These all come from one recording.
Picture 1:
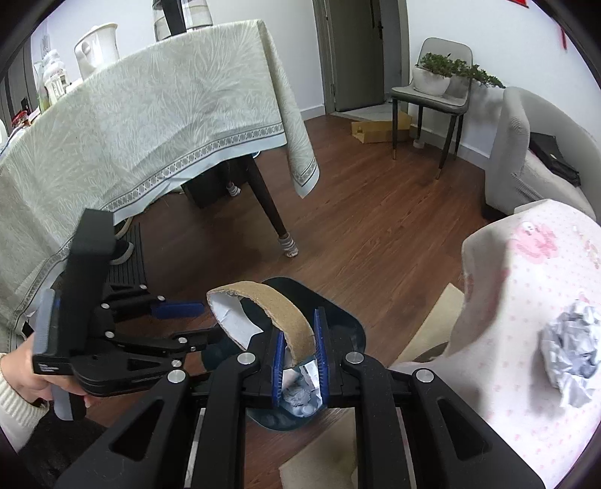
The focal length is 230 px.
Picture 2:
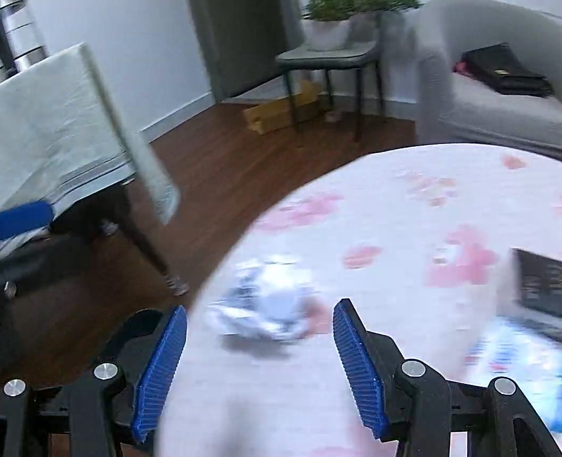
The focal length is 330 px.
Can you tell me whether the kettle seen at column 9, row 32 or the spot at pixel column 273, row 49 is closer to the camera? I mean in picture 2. kettle seen at column 9, row 32
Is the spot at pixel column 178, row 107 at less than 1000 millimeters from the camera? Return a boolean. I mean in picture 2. False
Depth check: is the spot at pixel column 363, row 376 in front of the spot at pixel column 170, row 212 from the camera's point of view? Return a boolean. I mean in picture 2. True
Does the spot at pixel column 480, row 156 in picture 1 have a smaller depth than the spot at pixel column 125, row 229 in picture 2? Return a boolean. False
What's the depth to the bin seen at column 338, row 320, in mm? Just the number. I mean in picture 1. 389
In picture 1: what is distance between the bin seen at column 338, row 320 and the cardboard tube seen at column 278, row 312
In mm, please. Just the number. 306
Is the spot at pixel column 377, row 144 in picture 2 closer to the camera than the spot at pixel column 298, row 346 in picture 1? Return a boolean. False
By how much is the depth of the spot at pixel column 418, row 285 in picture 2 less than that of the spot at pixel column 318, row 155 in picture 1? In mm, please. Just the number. 1127
